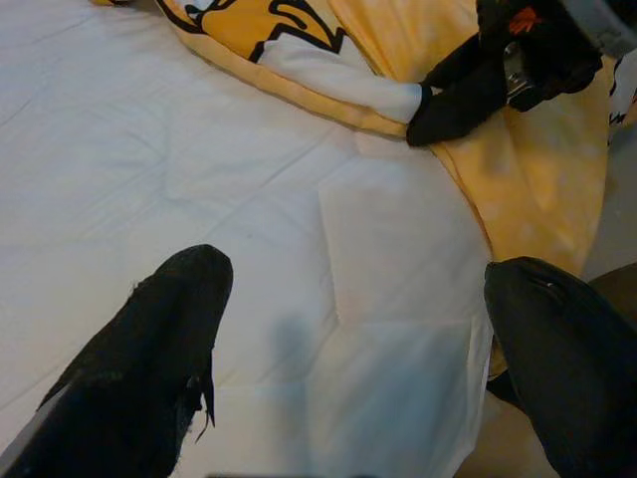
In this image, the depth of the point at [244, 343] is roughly 20.8 centimeters.
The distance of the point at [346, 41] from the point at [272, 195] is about 13.3 centimeters.
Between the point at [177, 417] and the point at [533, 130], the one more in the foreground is the point at [177, 417].
